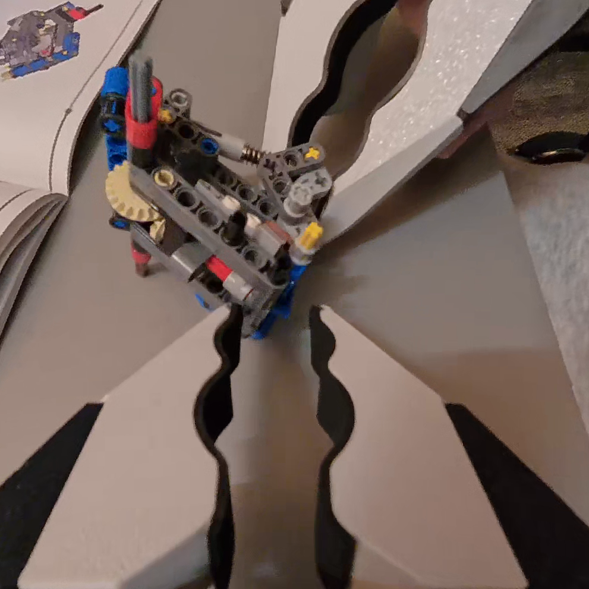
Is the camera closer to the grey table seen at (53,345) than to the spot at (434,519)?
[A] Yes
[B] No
[B] No
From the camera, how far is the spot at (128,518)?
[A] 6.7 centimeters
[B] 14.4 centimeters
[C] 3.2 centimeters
[A] 6.7 centimeters
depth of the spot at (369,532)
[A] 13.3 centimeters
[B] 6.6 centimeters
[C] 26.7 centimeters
[B] 6.6 centimeters
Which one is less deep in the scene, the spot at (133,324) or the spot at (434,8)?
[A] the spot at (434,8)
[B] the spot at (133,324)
[A] the spot at (434,8)
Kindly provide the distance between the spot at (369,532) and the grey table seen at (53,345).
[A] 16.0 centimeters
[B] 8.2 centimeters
[A] 16.0 centimeters
